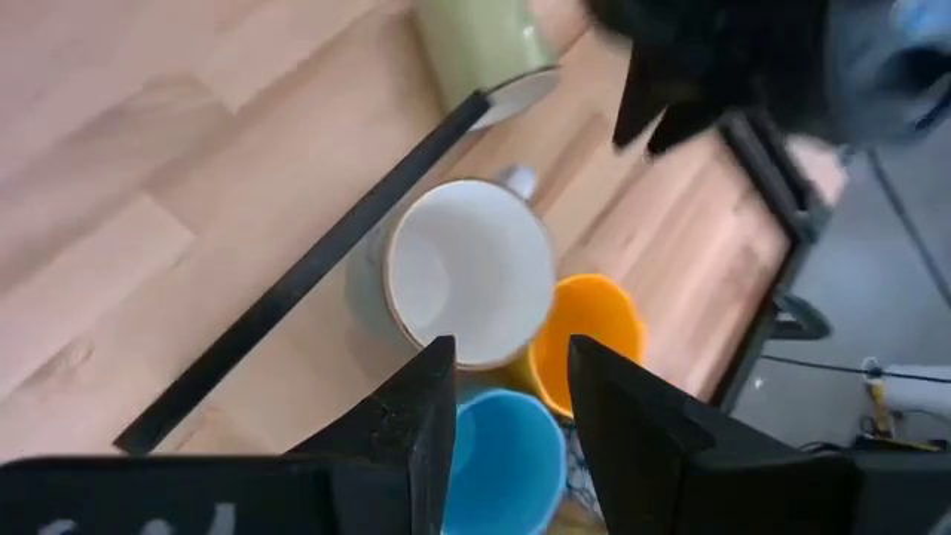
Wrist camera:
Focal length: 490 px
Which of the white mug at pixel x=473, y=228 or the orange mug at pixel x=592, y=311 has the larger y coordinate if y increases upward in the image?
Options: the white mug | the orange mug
the white mug
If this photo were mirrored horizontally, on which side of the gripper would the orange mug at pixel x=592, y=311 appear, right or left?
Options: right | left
left
